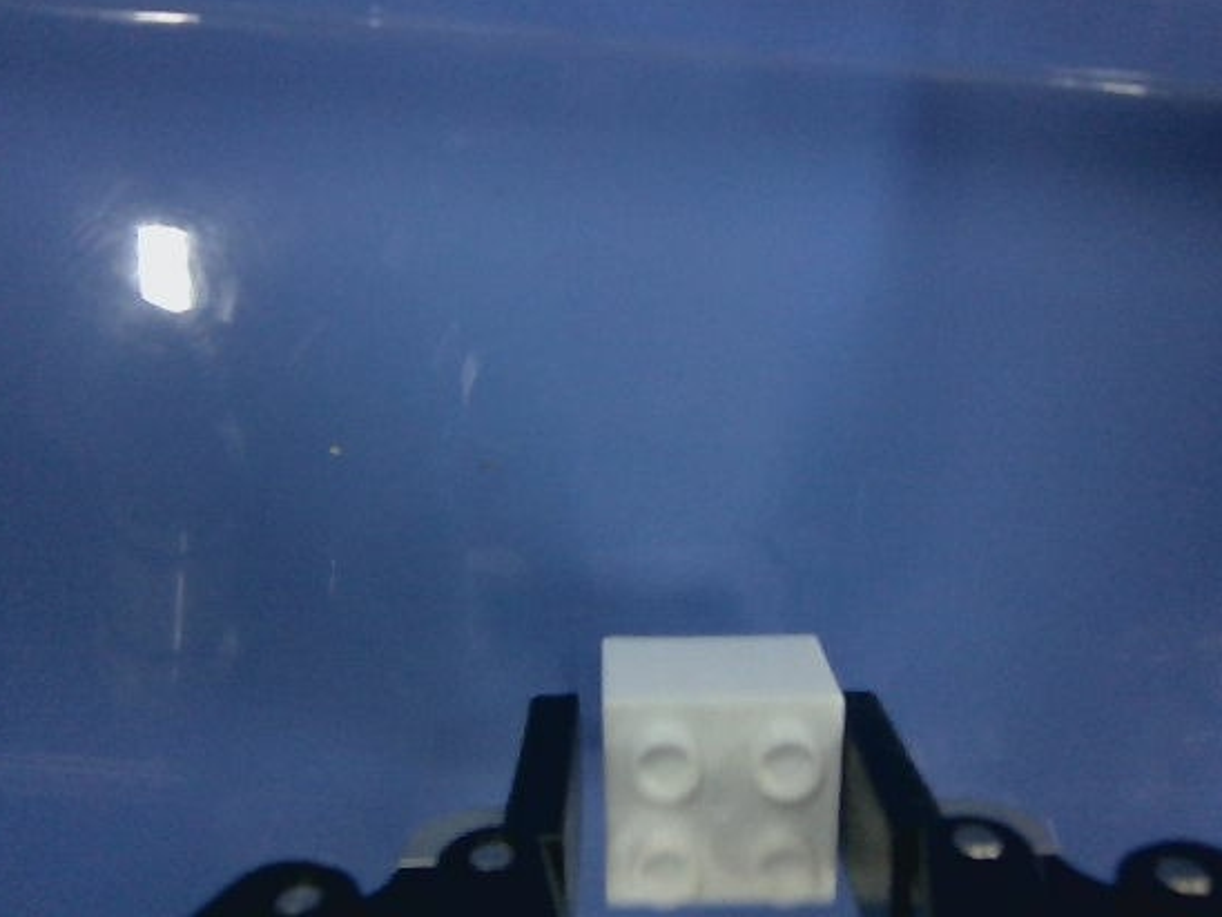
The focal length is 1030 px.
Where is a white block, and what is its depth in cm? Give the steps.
Position in the image: (721, 726)
Edge pixels: (606, 773), (840, 769)
Size in pixels = √((840 - 606)² + (773 - 769)²) = 234 px
Physical size ≈ 3.2 cm
Distance from the camera = focal length × physical size / size in pixels = 1030 × 3.2 / 234 = 14.1 cm
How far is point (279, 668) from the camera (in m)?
0.161
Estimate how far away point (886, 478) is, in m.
0.162
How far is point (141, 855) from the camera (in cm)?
16.6
